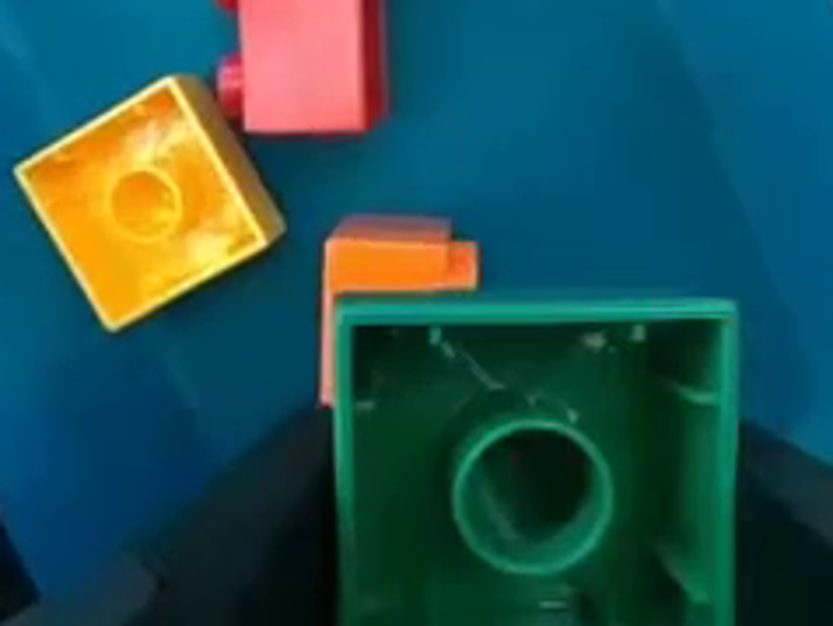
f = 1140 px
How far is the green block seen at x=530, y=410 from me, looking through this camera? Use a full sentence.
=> In this image, the depth of the green block seen at x=530, y=410 is roughly 9.3 cm.
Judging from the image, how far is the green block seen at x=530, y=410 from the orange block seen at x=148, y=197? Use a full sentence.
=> Taking depth into account, the green block seen at x=530, y=410 and the orange block seen at x=148, y=197 are 11.2 cm apart.
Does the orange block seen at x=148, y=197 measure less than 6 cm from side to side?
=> yes
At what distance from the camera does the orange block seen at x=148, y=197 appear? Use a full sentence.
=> Measured from the camera, the orange block seen at x=148, y=197 is 18.9 cm away.
